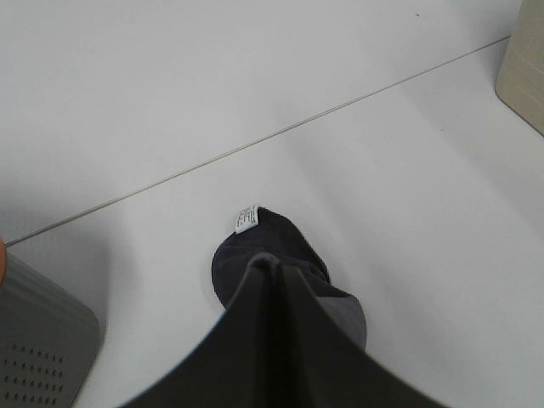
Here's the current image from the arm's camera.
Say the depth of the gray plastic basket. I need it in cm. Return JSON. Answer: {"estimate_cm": 33.4}
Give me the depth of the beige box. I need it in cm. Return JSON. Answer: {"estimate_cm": 44.8}
